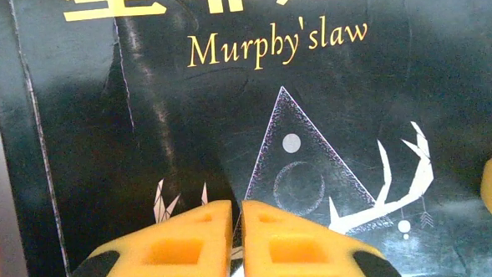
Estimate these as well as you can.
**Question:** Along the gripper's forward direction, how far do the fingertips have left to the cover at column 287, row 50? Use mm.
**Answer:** around 24 millimetres

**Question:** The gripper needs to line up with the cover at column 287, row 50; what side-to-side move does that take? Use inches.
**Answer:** 0.6 inches to the right

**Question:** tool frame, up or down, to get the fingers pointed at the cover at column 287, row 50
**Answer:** up

